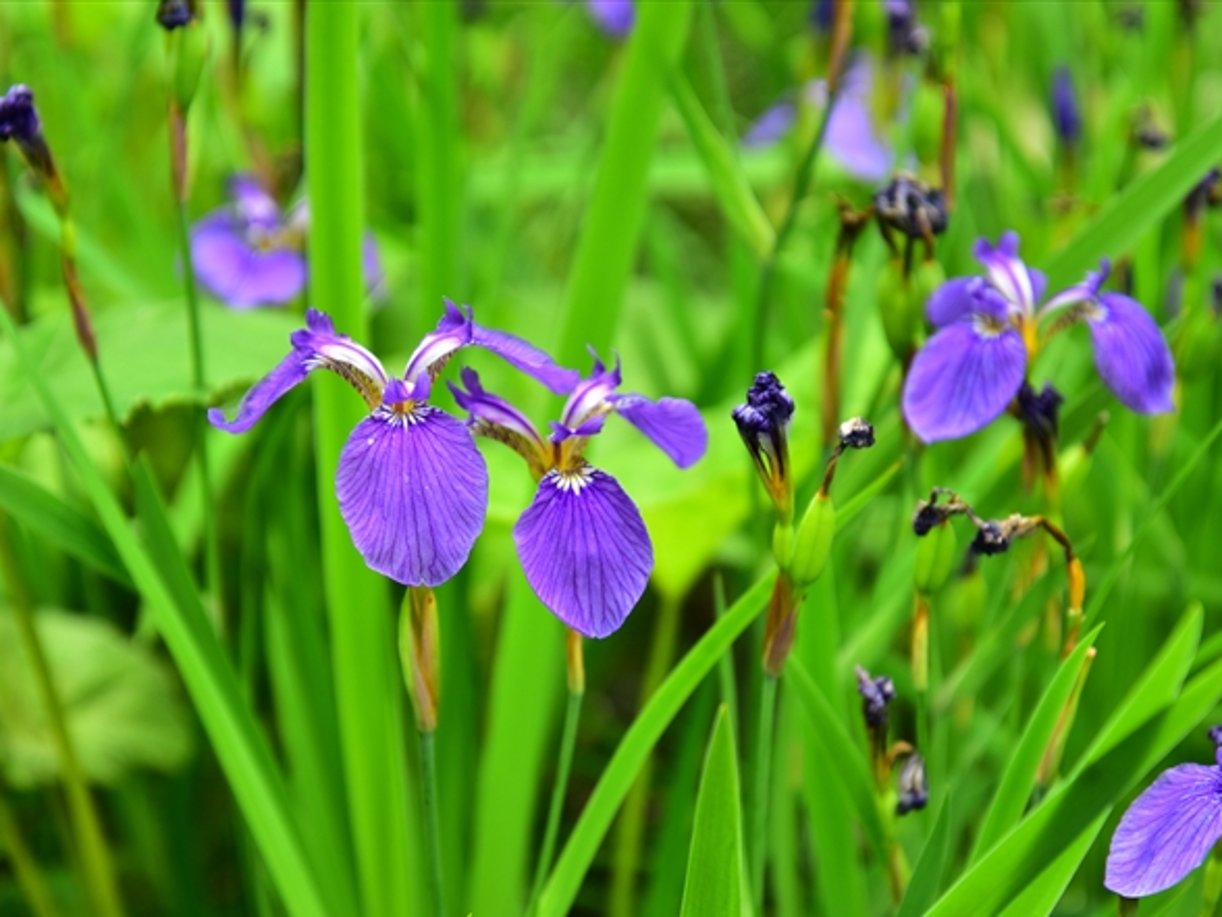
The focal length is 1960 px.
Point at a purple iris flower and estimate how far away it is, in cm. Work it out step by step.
Location: (404, 441)
Opposite edges: (321, 312), (454, 570)
Apparent size = sqrt((454 - 321)^2 + (570 - 312)^2) = 290 px
Real size: about 7.6 cm
Depth = focal length * real size / apparent size = 1960 * 7.6 / 290 = 51.4 cm
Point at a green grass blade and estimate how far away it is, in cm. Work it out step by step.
Location: (1031, 749)
Opposite edges: (979, 855), (1096, 626)
Apparent size = sqrt((1096 - 979)^2 + (855 - 626)^2) = 257 px
Real size: about 7.7 cm
Depth = focal length * real size / apparent size = 1960 * 7.7 / 257 = 58.7 cm
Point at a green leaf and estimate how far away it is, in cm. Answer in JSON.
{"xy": [84, 678], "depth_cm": 82.5}
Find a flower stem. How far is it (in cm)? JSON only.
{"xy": [77, 795], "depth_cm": 75.1}
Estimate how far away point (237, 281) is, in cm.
81.7
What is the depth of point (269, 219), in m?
0.860
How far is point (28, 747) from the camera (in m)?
0.806
